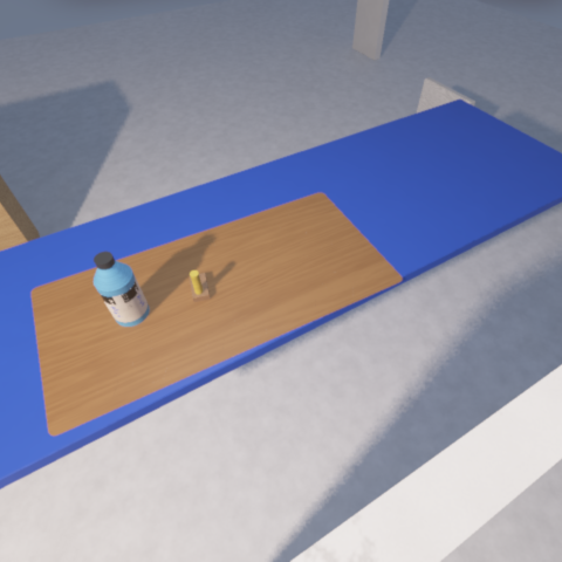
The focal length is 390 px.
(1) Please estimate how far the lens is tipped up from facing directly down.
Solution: roughly 40 degrees
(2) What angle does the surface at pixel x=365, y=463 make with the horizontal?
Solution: roughly 0 degrees
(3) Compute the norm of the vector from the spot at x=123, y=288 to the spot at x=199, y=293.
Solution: roughly 14.6 centimetres
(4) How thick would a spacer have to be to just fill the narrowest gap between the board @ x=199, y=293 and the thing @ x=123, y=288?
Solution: roughly 8.5 centimetres
